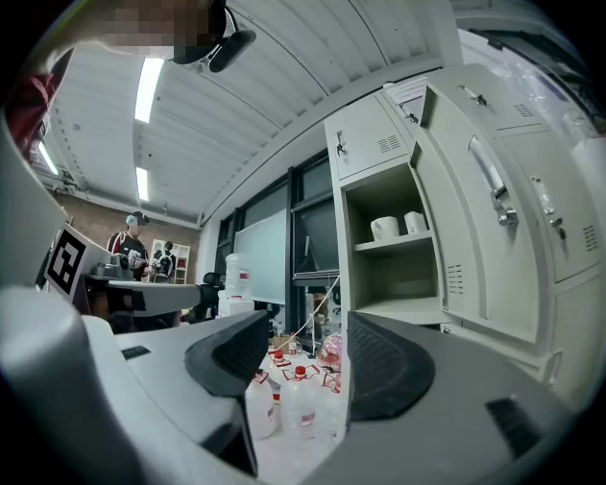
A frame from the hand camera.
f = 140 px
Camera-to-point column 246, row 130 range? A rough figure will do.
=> Approximately 1589 mm.
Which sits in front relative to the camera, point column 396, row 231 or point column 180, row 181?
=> Point column 396, row 231.
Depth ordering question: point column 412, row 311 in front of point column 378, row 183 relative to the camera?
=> Yes.
